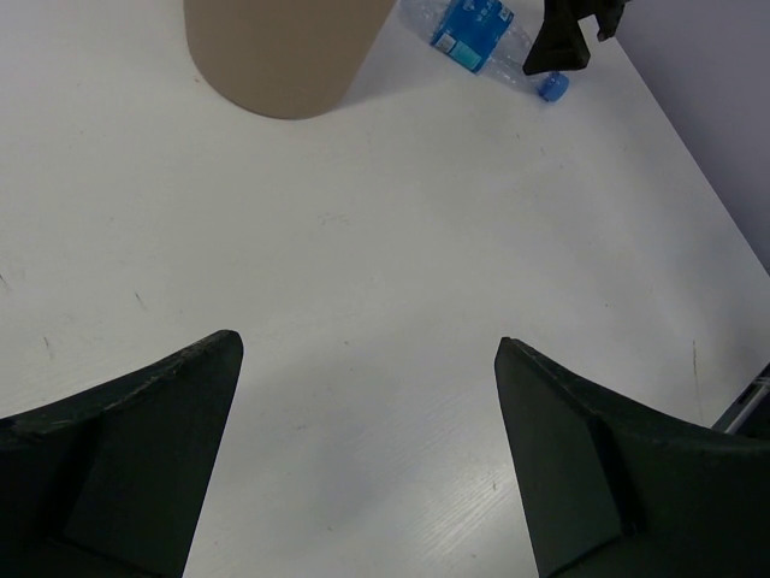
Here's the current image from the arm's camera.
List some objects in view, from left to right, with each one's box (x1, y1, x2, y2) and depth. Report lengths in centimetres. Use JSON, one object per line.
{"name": "brown bin", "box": [184, 0, 395, 118], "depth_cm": 34.9}
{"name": "clear plastic water bottle", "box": [399, 0, 569, 102], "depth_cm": 53.3}

